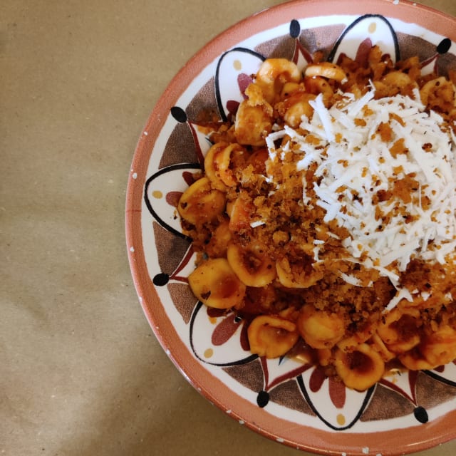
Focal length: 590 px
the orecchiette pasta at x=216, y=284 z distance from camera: 0.25 meters.
